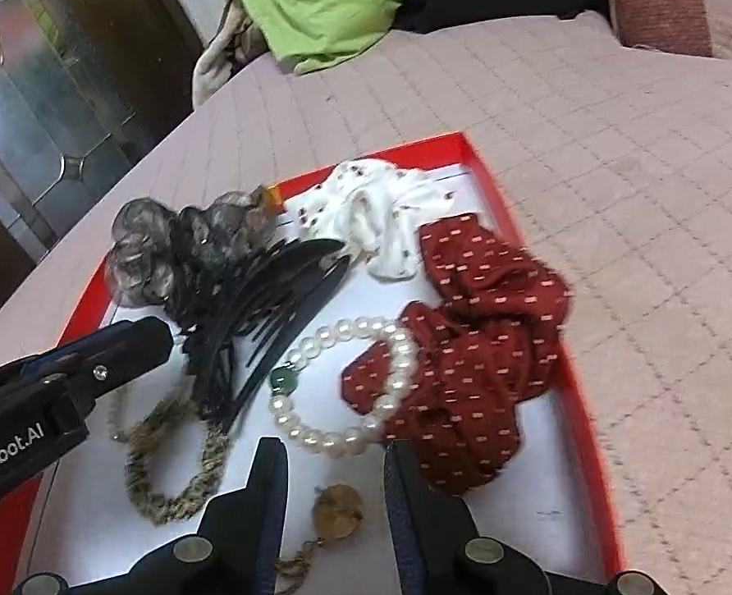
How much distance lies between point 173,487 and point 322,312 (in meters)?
0.110

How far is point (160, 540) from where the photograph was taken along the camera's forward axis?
18.0cm

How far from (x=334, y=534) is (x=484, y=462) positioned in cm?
5.9

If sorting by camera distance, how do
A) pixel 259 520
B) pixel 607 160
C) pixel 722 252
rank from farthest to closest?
pixel 607 160
pixel 722 252
pixel 259 520

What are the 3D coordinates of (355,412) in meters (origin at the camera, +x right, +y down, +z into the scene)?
(-0.004, 0.046, 0.199)

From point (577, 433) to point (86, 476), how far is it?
0.230 m

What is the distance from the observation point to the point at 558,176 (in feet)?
0.938

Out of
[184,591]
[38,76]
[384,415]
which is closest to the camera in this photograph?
[184,591]

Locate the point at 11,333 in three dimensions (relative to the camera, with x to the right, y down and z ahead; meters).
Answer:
(-0.332, 0.030, 0.388)

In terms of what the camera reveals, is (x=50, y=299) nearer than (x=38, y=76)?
Yes

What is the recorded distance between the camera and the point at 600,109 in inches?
12.99

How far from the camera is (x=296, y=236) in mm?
261

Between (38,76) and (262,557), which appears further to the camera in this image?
(38,76)

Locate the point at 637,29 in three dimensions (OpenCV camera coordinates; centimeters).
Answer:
(28.8, -28.4, 42.0)

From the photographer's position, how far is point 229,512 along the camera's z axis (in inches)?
3.50

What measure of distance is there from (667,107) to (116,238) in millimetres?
392

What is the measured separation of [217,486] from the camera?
7.52 inches

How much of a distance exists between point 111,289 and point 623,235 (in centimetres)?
27.9

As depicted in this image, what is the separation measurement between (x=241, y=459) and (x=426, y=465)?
0.084 metres

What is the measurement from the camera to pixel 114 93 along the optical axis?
85.5cm

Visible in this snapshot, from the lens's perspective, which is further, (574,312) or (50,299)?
(50,299)

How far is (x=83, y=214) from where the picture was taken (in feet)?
2.771

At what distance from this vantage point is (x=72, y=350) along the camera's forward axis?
5.73 inches
